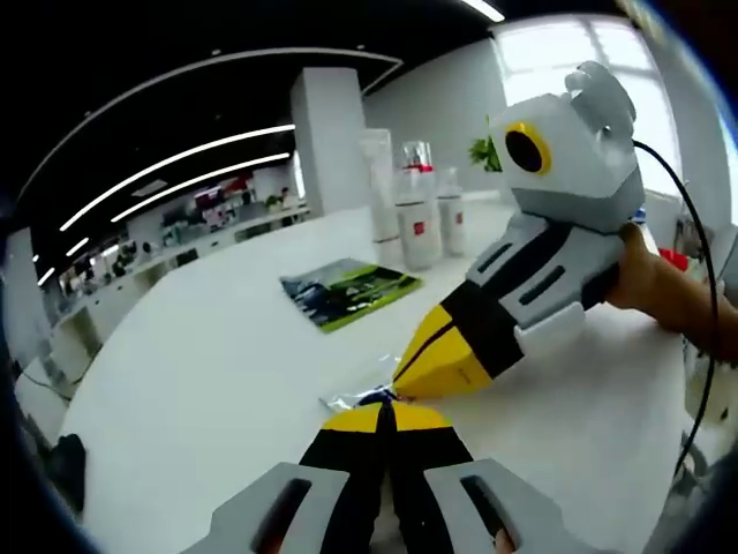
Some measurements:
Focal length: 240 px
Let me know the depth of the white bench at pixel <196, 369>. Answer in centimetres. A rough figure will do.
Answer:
16
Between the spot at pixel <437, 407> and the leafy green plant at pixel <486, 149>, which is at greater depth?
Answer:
leafy green plant at pixel <486, 149>
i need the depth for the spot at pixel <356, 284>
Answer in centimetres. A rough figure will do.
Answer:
28
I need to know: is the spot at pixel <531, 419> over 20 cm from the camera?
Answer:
no
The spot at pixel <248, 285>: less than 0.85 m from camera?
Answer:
yes
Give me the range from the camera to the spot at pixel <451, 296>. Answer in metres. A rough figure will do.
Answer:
0.13
